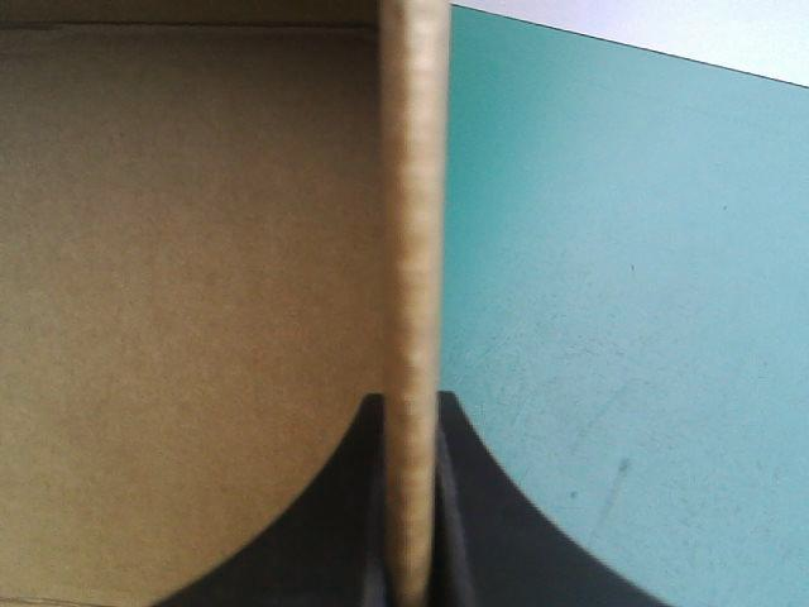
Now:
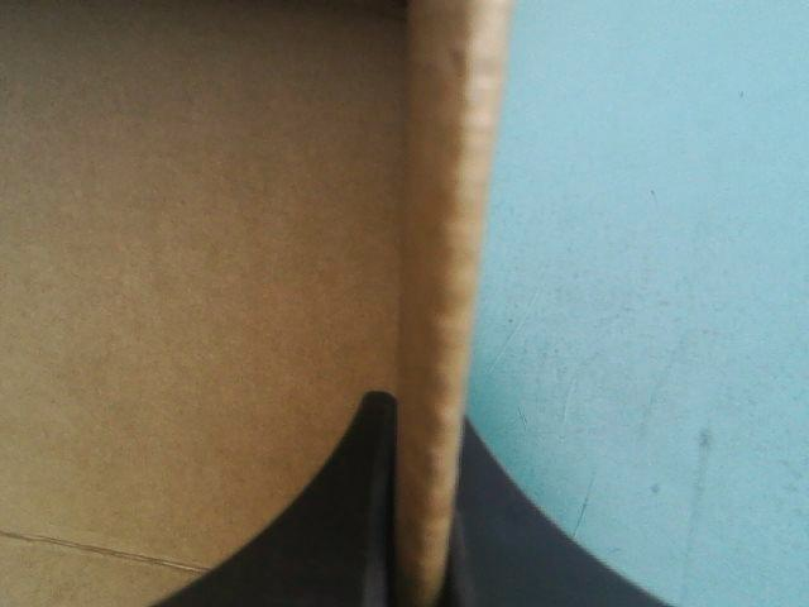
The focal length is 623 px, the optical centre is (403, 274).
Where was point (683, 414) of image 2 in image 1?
[611, 442]
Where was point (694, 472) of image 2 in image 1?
[608, 489]
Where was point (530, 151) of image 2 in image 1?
[544, 213]
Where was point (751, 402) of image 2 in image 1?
[669, 446]
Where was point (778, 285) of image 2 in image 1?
[716, 361]
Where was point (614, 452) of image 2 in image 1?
[548, 458]
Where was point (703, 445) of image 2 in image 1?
[621, 470]
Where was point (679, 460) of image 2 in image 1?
[598, 477]
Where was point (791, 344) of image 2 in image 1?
[715, 409]
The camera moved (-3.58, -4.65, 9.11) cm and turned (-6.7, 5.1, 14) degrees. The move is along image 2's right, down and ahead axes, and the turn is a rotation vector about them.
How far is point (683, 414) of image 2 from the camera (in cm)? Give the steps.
In image 1: (611, 442)
Lens distortion: small
With the camera's turn undone = (611, 442) rotated by (6.7, -5.1, -14) degrees = (572, 317)
Parallax in x = 572 - 683 = -111 px
Pixels from centre = 572 - 403 = 169 px
Depth = (focal length * move right - pixels from centre * move ahead) / parallax = (623 * (-3.58) - 169 * 9.11) / (-111) = (-2230.34 - 1539.59) / (-111) = -3769.93 / (-111) = 34.0 cm
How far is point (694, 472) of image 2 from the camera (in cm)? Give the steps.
In image 1: (608, 489)
Lens distortion: small
With the camera's turn undone = (608, 489) rotated by (6.7, -5.1, -14) degrees = (578, 361)
Parallax in x = 578 - 694 = -116 px
Pixels from centre = 578 - 403 = 175 px
Depth = (focal length * move right - pixels from centre * move ahead) / parallax = (623 * (-3.58) - 175 * 9.11) / (-116) = (-2230.34 - 1594.25) / (-116) = -3824.59 / (-116) = 33.0 cm
